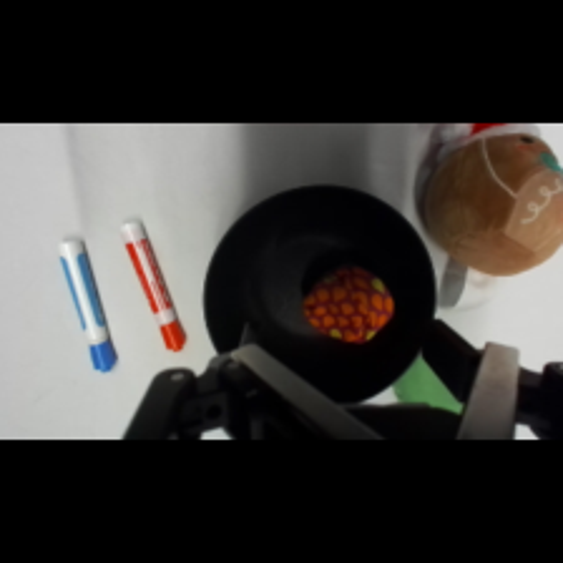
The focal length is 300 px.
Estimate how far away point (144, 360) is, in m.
0.298
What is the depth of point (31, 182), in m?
0.264
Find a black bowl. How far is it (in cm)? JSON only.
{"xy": [252, 270], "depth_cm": 27.5}
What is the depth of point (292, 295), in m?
0.288
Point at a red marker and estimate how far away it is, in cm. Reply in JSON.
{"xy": [154, 285], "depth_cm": 27.1}
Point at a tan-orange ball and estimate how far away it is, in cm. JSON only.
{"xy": [493, 202], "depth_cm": 20.8}
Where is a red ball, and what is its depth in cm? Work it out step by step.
Pixel: (348, 302)
Endpoints: (324, 280), (375, 331)
Apparent size = √((375 − 324)² + (331 − 280)²) = 72 px
True size ≈ 5.6 cm
Depth = focal length × true size ÷ apparent size = 300 × 5.6 ÷ 72 = 23.3 cm
